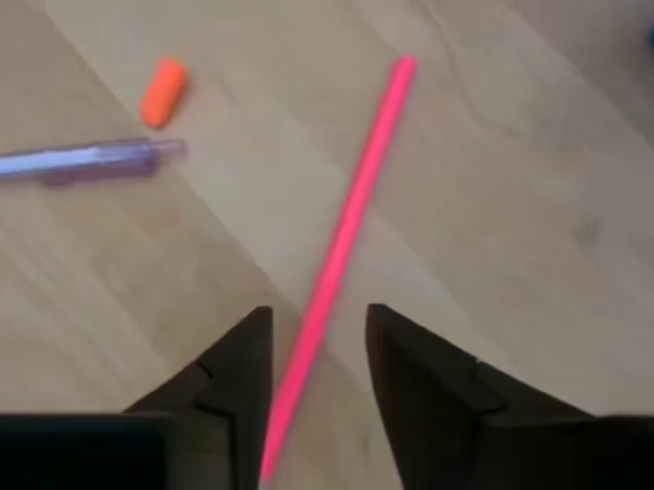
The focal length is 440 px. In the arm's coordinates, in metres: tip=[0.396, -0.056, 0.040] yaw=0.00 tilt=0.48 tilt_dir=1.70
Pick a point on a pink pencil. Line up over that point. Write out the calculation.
Pink pencil: pixel (326, 290)
Where the gripper would land: (315, 315)
Error right in the image: about 0.004 m
Error up in the image: about 0.008 m
Image right, in the arm's axes = (cos(yaw), sin(yaw)) = (cos(0.00), sin(0.00)) = (1.000, 0.000)
Image up, in the arm's axes = (-sin(yaw), cos(yaw)) = (0.000, 1.000)
Move = error right * image right + error up * image up = 0.004 * (1.000, 0.000) + 0.008 * (0.000, 1.000) = (0.004, 0.008) m
New position = tip + move = (0.396, -0.056) + (0.004, 0.008) = (0.400, -0.048) m
Distance to move = sqrt(0.004^2 + 0.008^2) = 0.009 m
Lined up before moving (within 0.02 m)? 0.009 < 0.02, so yes
